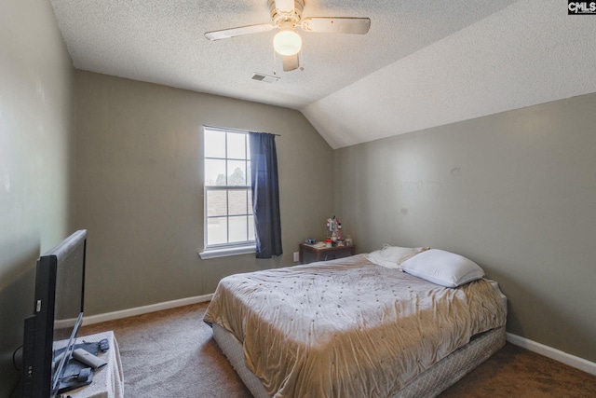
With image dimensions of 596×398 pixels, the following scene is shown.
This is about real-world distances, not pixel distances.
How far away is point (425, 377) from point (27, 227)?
94.3 inches

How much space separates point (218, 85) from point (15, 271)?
2.63 metres

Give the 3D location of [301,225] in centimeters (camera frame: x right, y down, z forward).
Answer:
(5, 40, 422)

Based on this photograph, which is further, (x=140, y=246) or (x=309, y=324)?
(x=140, y=246)

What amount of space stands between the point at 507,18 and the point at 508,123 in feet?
3.12

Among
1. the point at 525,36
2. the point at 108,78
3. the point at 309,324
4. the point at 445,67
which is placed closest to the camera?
the point at 309,324

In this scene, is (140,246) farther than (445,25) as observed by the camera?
Yes

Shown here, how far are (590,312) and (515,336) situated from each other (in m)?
0.60

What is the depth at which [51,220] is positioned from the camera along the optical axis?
193cm

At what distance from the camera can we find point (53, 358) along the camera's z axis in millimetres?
1022

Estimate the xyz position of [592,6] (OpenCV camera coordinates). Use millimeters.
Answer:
(1856, -1214, 1715)

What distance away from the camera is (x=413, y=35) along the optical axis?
2227 millimetres

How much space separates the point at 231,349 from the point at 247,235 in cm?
188

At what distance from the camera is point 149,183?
10.3 feet

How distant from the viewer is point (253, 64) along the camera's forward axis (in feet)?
9.02

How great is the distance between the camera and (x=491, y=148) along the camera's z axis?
104 inches

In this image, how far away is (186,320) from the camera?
292cm

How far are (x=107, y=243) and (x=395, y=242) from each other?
3.40 m

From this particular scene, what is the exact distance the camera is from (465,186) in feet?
9.34

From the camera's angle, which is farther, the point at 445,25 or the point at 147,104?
the point at 147,104

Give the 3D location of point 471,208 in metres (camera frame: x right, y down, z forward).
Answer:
(1.78, 0.10, 2.79)

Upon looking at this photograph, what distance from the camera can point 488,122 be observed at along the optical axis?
2.66m

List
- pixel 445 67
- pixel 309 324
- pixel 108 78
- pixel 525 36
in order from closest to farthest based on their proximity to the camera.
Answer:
pixel 309 324 → pixel 525 36 → pixel 445 67 → pixel 108 78
